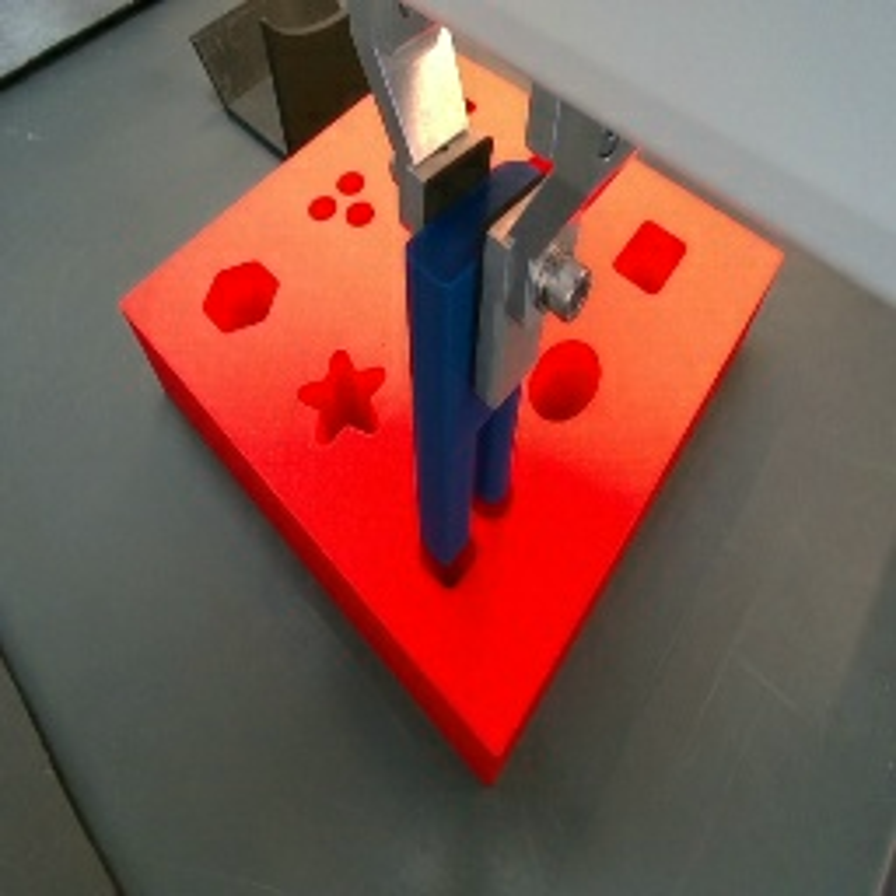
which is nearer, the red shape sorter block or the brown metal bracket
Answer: red shape sorter block
